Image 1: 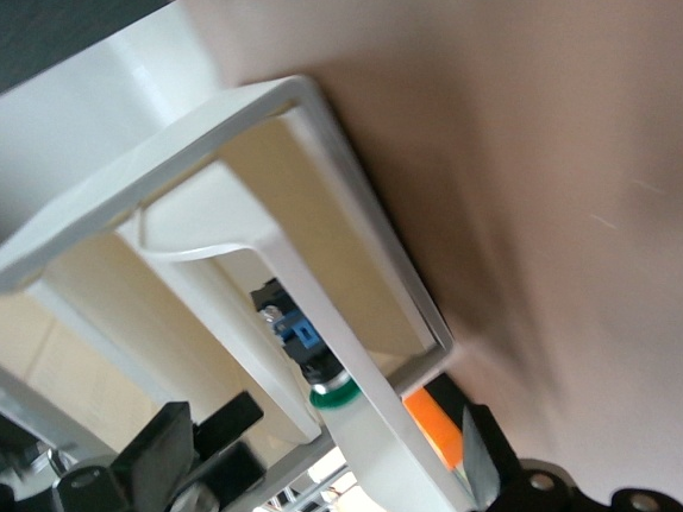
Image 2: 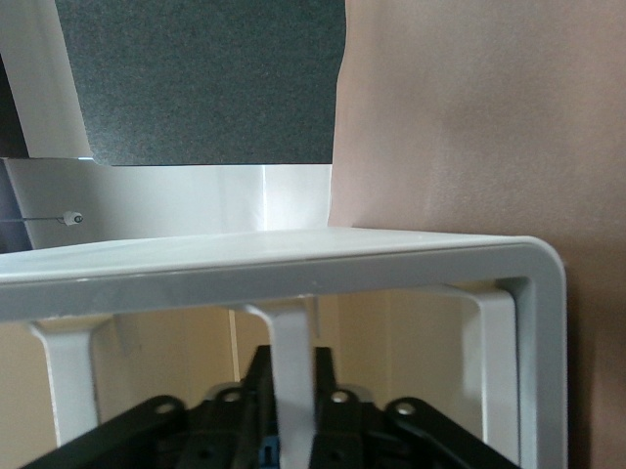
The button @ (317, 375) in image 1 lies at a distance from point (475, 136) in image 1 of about 0.218 m.
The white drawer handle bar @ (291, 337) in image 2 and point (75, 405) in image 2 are 0.066 m apart.
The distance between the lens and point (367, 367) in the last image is 0.258 m.
